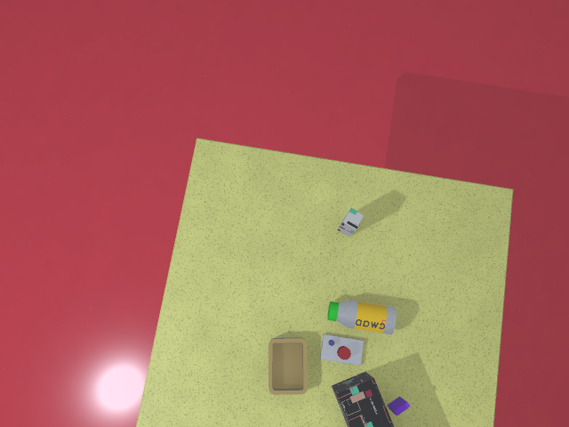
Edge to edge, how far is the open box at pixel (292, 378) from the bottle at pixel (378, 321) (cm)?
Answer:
4.9 centimetres.
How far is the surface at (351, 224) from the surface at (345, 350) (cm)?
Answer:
20.1 centimetres.
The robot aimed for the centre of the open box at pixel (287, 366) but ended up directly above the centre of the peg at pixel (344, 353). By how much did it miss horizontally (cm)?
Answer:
9.2 centimetres.
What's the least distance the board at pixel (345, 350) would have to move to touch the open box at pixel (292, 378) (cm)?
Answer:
2.2 centimetres.
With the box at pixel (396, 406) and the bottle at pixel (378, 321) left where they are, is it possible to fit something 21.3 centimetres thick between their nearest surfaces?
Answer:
No.
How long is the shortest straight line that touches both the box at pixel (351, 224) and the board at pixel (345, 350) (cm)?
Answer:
16.6 centimetres.
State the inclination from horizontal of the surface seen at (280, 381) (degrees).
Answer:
0°.
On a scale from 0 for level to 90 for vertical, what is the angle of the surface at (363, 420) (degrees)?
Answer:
0°.
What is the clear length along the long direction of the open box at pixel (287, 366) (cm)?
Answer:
7.2 centimetres.
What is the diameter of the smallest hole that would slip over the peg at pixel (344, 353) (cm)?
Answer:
2.0 centimetres.
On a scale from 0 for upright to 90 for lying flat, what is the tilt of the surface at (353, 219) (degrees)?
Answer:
90°.
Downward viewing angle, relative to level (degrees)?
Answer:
79°.
